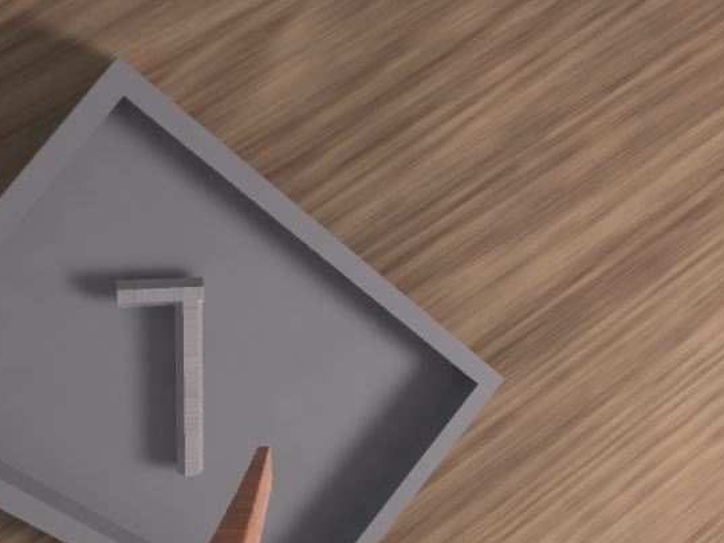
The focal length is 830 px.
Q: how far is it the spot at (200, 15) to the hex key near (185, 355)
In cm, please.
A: 10.5 centimetres
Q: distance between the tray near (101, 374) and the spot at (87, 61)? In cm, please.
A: 9.6 centimetres
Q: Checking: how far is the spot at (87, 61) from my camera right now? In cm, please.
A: 24.6 centimetres
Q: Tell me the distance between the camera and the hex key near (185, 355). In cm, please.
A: 26.3 centimetres
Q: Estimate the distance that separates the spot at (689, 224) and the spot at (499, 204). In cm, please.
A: 8.9 centimetres
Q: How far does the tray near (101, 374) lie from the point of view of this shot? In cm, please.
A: 26.3 centimetres
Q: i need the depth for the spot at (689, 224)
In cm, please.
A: 33.3 centimetres
